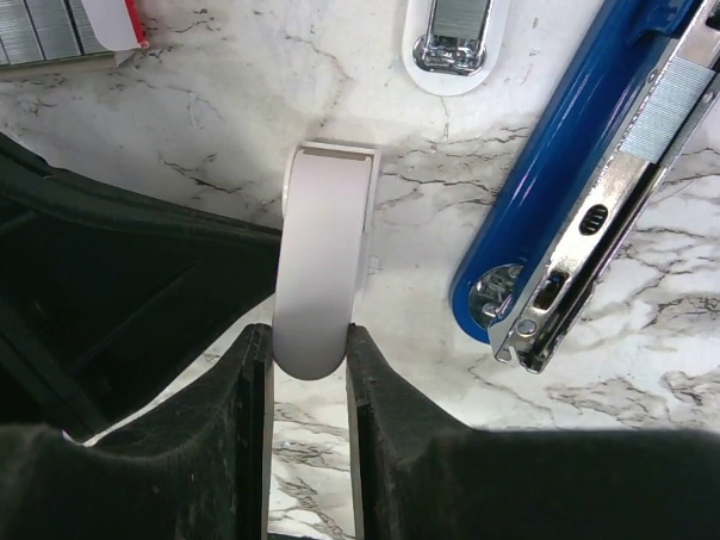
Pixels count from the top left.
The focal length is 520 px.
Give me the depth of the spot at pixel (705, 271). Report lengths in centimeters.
17.7 centimeters
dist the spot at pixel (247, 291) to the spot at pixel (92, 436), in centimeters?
6.1 centimeters
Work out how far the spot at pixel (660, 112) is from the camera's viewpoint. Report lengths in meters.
0.129 meters
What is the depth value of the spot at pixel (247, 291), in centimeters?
16.7 centimeters
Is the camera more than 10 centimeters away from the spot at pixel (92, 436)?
yes
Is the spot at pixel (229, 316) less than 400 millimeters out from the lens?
yes
